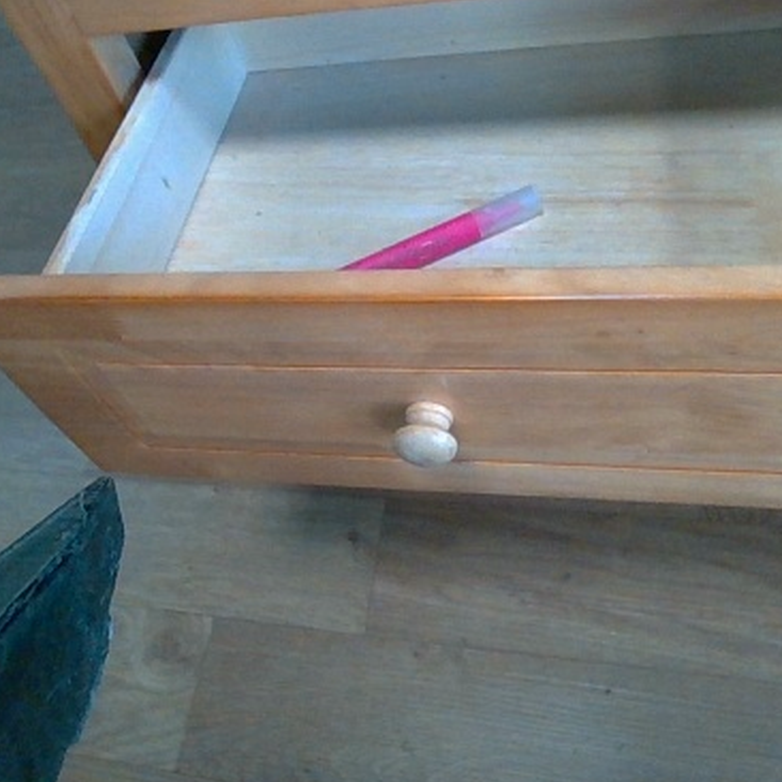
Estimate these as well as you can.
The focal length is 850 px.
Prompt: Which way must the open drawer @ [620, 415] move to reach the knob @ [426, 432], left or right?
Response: left

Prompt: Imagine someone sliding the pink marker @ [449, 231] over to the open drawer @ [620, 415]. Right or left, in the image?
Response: right

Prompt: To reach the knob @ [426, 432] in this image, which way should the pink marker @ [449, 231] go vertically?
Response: down

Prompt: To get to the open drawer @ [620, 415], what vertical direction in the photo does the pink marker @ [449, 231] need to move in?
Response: down

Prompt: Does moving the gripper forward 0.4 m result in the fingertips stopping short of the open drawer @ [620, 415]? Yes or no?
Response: no

